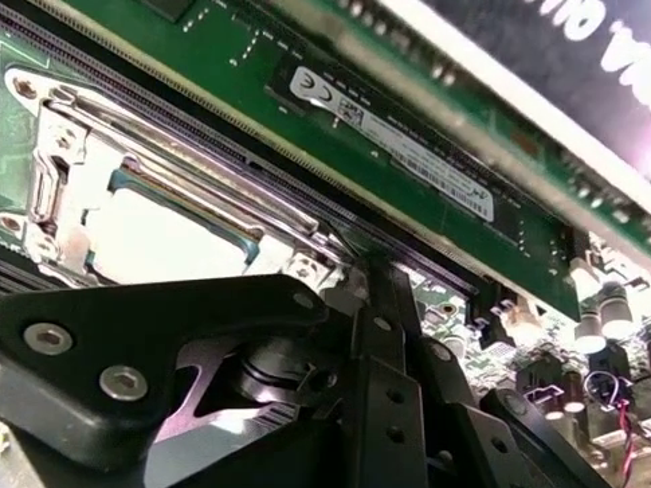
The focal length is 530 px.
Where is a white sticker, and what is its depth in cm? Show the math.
Position in the image: (313, 88)
Opposite edges: (294, 77), (493, 209)
Size in pixels = sqrt((493 - 294)^2 + (209 - 77)^2) = 239 px
Real size: about 4.8 cm
Distance = focal length * real size / size in pixels = 530 * 4.8 / 239 = 10.6 cm
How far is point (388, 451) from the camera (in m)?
0.079
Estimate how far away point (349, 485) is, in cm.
7.1
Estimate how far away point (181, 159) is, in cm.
13.7
